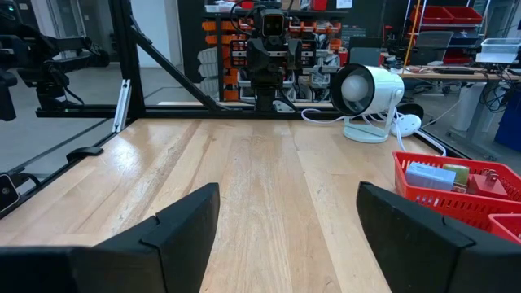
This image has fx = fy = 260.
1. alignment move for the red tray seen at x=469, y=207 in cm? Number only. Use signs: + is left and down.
-23.4, +12.0
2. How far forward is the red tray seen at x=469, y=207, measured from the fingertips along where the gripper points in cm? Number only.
16.7
